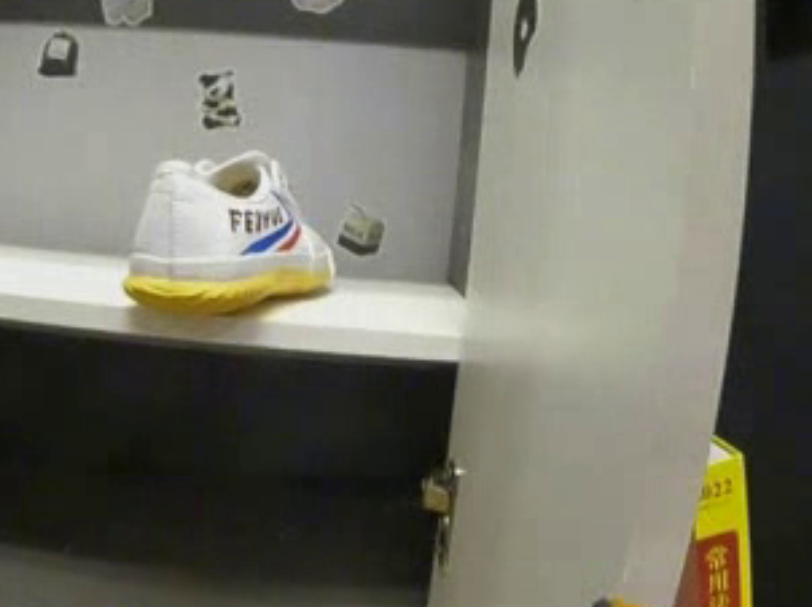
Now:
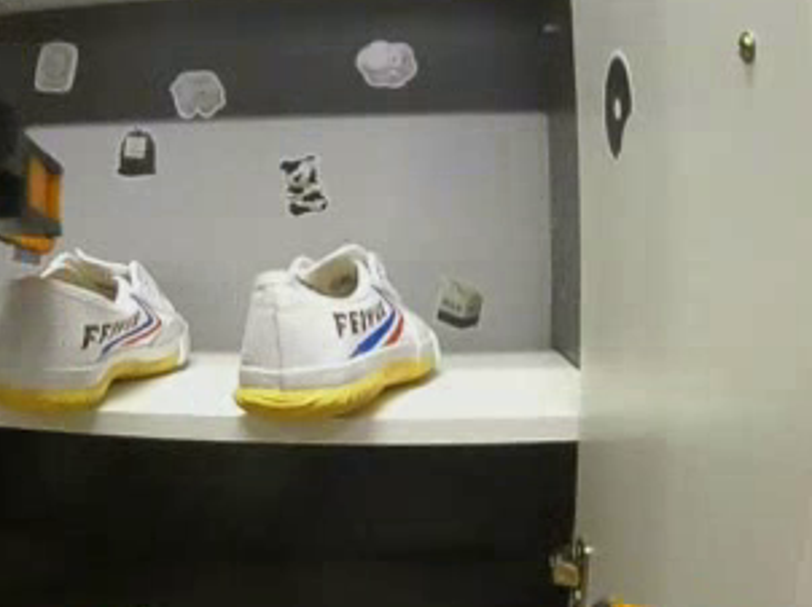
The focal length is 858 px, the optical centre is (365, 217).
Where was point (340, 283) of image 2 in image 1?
[240, 185]
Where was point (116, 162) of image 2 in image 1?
[38, 62]
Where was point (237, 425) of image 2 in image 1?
[124, 316]
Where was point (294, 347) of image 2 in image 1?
[186, 237]
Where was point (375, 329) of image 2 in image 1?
[270, 232]
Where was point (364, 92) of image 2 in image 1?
[290, 15]
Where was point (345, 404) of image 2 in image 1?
[232, 300]
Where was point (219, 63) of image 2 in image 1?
out of view
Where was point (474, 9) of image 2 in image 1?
out of view
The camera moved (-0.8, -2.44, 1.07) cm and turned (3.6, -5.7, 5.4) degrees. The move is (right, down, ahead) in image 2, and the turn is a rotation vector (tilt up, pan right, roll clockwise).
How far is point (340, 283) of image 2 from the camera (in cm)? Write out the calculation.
Match in image 1: (240, 185)
Lens distortion: too large to triangulate
Estimated depth ≈ 42.7 cm
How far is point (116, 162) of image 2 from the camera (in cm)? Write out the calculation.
Match in image 1: (38, 62)
Lens distortion: too large to triangulate
Estimated depth ≈ 70.4 cm
